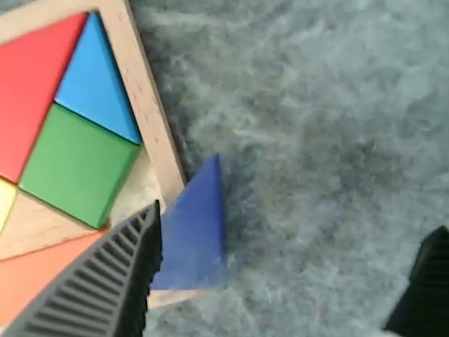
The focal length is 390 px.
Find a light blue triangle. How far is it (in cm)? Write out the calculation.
Location: (93, 79)
Edge pixels: (54, 99), (120, 76)
Apparent span = sqrt((120 - 54)^2 + (99 - 76)^2) = 70 px
Actual span: about 2.5 cm
Depth = focal length * actual span / apparent span = 390 * 2.5 / 70 = 13.9 cm
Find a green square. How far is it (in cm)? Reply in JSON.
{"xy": [77, 165], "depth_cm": 14.5}
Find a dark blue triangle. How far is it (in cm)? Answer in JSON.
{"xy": [194, 225], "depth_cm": 14.1}
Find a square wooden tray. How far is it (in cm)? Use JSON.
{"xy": [139, 74], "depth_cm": 14.0}
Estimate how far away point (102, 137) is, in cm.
14.2
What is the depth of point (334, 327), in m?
0.151
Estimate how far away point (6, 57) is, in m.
0.142
